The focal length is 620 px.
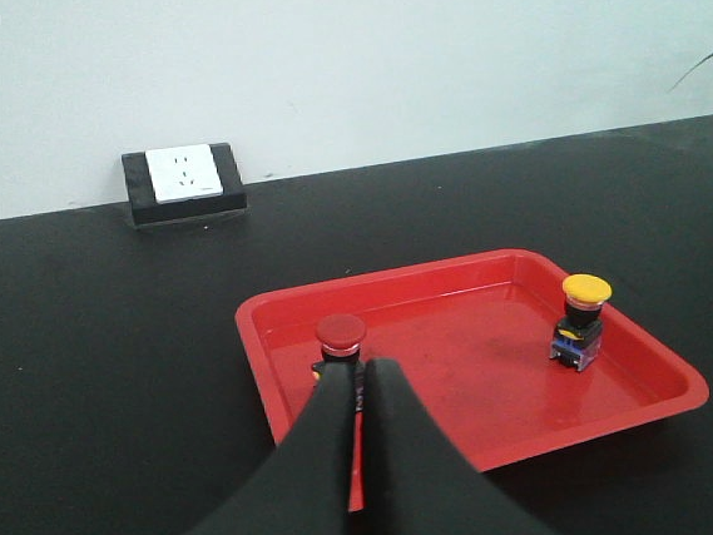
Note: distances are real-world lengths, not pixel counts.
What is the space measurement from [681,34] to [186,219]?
952 mm

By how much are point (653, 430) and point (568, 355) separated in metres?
0.085

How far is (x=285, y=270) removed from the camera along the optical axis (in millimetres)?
701

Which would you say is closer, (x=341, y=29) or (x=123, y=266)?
(x=123, y=266)

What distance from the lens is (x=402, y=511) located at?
0.072 m

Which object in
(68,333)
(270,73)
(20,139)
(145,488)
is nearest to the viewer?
(145,488)

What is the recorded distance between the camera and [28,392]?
52.2cm

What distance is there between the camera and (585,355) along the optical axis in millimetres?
526

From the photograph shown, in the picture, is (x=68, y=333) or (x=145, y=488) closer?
(x=145, y=488)

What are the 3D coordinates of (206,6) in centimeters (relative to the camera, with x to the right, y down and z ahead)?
(-19.4, -33.8, 79.8)

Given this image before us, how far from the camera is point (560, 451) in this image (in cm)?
46.0

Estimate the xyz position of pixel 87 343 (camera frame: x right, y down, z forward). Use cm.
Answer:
(-24.9, 7.1, 58.0)

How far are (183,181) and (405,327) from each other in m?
0.401

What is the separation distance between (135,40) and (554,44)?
2.184 ft

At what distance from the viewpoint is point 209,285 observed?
26.50 inches

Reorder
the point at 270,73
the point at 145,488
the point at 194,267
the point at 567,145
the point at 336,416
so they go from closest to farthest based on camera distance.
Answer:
the point at 336,416 → the point at 145,488 → the point at 194,267 → the point at 270,73 → the point at 567,145

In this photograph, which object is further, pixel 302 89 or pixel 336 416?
pixel 302 89

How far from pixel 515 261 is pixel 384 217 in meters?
0.221

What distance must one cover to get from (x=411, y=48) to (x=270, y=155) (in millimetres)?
271

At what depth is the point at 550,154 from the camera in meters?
1.038

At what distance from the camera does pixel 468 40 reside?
964 mm

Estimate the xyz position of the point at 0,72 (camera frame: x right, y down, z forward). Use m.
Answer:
(-0.427, -0.235, 0.746)

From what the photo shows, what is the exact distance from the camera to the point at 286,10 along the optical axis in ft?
2.748
